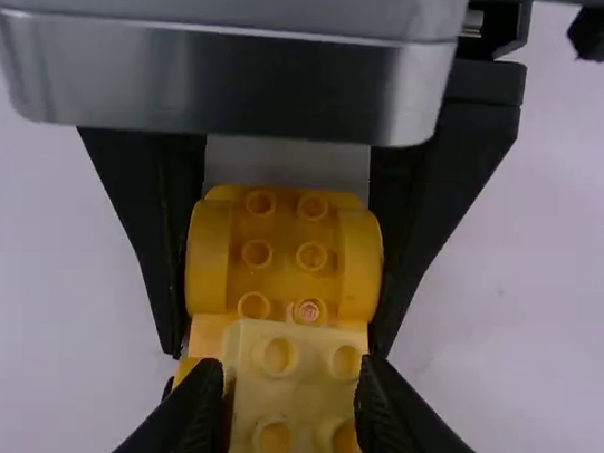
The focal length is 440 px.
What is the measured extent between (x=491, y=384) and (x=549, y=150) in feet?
0.330

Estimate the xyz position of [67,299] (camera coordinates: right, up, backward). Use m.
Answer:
(-0.076, -0.024, -0.140)

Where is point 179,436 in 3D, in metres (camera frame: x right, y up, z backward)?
(-0.018, -0.030, -0.063)

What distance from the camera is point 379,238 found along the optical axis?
124 millimetres

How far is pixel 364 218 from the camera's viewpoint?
127mm

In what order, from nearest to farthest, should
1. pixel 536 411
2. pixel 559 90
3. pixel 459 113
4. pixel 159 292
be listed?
1. pixel 459 113
2. pixel 159 292
3. pixel 536 411
4. pixel 559 90

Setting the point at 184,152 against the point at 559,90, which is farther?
the point at 559,90

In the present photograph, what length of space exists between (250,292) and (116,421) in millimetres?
59

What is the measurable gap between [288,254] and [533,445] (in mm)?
101

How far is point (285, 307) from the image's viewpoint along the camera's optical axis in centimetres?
12.1

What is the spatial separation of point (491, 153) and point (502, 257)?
82 mm

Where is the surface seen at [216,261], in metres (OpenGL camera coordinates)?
(-0.023, -0.009, -0.116)

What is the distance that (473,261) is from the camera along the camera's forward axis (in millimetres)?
161

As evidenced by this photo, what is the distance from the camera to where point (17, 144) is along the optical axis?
0.157m

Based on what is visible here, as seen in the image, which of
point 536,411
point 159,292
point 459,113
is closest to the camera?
point 459,113

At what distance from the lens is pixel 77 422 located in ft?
0.421

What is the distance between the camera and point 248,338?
0.321ft

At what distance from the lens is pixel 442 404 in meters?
0.142

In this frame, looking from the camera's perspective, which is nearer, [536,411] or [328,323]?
[328,323]

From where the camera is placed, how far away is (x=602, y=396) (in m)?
0.150

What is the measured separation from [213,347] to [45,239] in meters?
0.076

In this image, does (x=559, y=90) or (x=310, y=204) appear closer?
(x=310, y=204)

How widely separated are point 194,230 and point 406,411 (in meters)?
0.071
